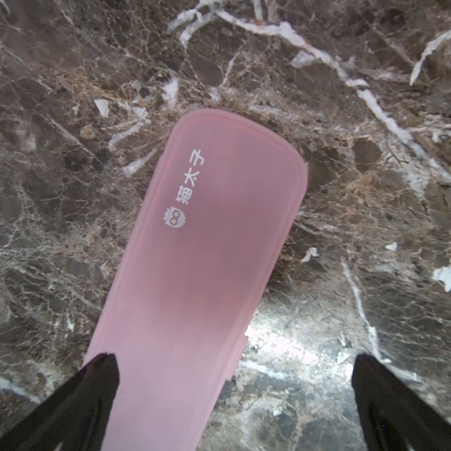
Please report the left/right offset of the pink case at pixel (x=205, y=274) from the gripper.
Left: 0.015 m.
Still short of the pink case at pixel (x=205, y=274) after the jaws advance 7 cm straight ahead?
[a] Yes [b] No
[b] No
